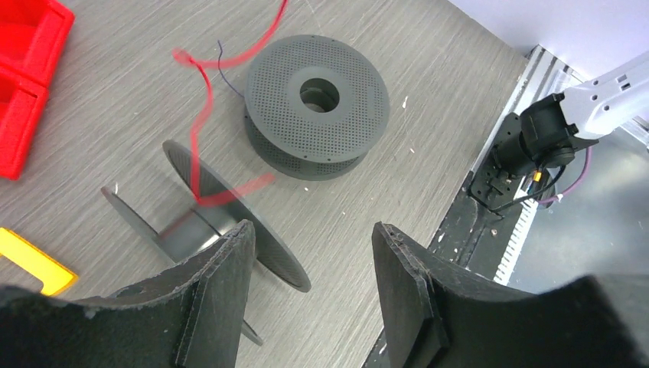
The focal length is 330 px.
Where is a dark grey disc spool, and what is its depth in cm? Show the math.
Pixel: (316, 118)
Endpoints: (246, 107), (389, 107)
Span in the image = 389 - 246 = 143 px
True span ≈ 19.3 cm
Distance from the camera = focal length × true span / span in the image = 330 × 19.3 / 143 = 44.5 cm
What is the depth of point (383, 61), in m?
0.576
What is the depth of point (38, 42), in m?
0.402
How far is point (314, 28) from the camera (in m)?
0.565
